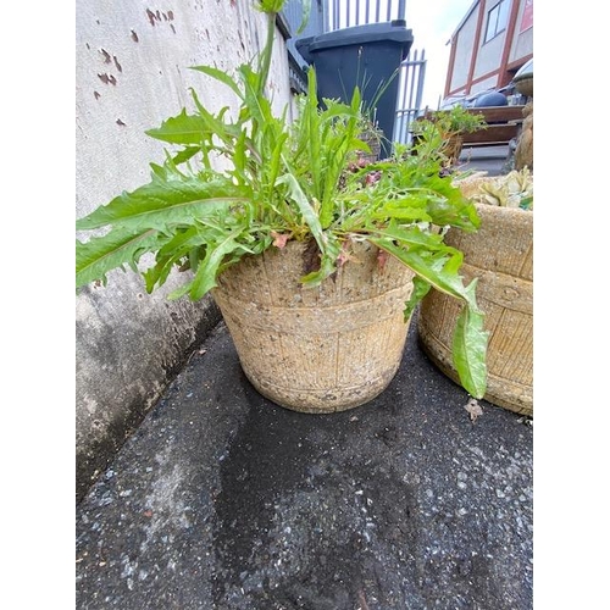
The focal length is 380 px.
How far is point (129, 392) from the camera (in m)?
0.66
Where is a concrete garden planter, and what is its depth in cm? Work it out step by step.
Position in the image: (497, 304)
Endpoints: (489, 401), (492, 206)
Apparent size = √((492 − 489)² + (401 − 206)²) = 195 px
Real size ≈ 29.9 cm
Distance = focal length × real size ÷ apparent size = 380 × 29.9 ÷ 195 = 58.3 cm
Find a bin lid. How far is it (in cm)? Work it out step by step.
Position in the image: (358, 37)
Endpoints: (297, 44), (411, 29)
Apparent size = √((411 − 297)² + (44 − 29)²) = 115 px
Real size ≈ 61.0 cm
Distance = focal length × real size ÷ apparent size = 380 × 61.0 ÷ 115 = 201.6 cm
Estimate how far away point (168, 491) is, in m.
0.57
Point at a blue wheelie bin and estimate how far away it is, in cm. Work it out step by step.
Position in the image: (361, 66)
Endpoints: (325, 33), (395, 99)
Apparent size = √((395 − 325)² + (99 − 33)²) = 96 px
Real size ≈ 52.5 cm
Distance = focal length × real size ÷ apparent size = 380 × 52.5 ÷ 96 = 207.8 cm
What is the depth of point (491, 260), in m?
0.57
